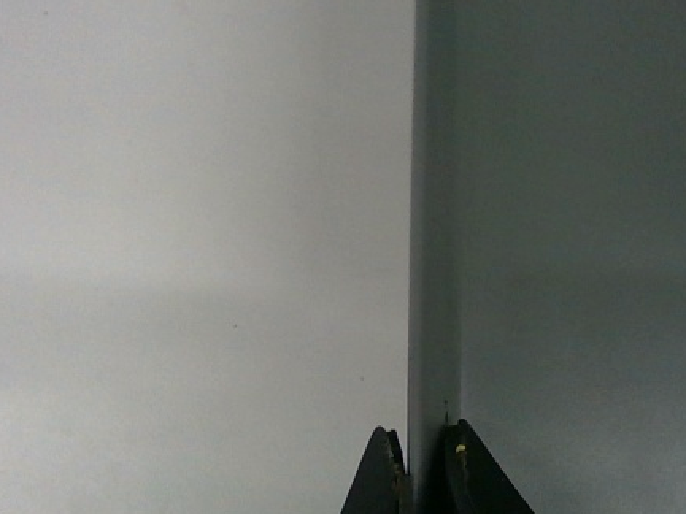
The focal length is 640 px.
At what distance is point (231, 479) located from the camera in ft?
0.655

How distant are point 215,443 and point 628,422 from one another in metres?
0.141

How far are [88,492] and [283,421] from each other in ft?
0.212

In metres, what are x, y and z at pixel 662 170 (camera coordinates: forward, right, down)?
(0.118, 0.059, -0.016)

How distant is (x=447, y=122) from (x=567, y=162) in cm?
2.4

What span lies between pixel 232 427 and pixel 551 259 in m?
0.133

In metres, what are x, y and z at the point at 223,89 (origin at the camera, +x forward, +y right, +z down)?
(0.237, -0.043, -0.061)

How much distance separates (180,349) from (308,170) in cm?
7.5

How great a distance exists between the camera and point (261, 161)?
0.227 m

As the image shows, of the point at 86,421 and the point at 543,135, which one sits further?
the point at 86,421

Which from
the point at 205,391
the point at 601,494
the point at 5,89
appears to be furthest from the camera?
the point at 5,89

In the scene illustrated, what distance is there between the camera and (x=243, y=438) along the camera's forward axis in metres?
0.206

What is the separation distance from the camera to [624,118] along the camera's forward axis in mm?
121

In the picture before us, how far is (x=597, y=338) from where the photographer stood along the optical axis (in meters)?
0.106

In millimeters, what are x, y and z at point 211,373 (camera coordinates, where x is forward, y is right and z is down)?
(199, -41, 37)

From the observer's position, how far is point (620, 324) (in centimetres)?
10.7

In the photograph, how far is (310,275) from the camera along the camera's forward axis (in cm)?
21.0

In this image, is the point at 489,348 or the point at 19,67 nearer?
the point at 489,348

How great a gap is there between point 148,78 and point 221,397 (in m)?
0.121

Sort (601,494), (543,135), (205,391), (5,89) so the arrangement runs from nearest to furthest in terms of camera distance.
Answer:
(601,494) < (543,135) < (205,391) < (5,89)

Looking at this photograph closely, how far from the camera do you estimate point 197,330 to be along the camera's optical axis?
8.05 inches

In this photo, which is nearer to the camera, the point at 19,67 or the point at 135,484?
the point at 135,484

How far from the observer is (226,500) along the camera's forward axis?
0.194 metres
